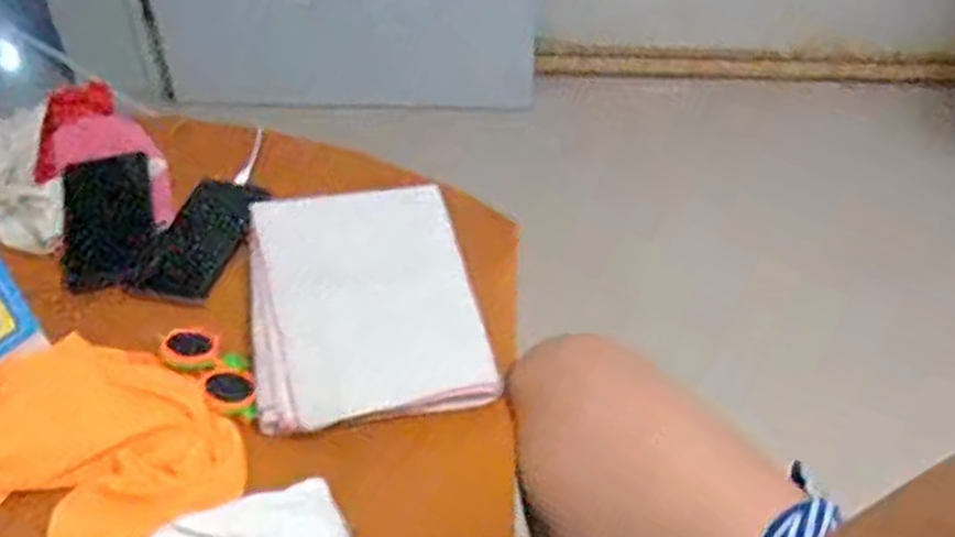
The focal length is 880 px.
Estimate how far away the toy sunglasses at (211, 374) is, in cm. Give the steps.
Edges: (168, 333), (256, 415)
Actual span parallel to the image plane ~ 9.3 cm
Span in the image = sqrt((256 - 168)**2 + (415 - 333)**2) = 120 px
Depth = focal length * actual span / span in the image = 880 * 9.3 / 120 = 68.2 cm
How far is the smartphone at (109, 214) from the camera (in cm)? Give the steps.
Edges: (110, 156), (110, 286)
Actual span parallel to the image plane ~ 11.8 cm
Span in the image = 286 - 156 = 130 px
Depth = focal length * actual span / span in the image = 880 * 11.8 / 130 = 79.9 cm
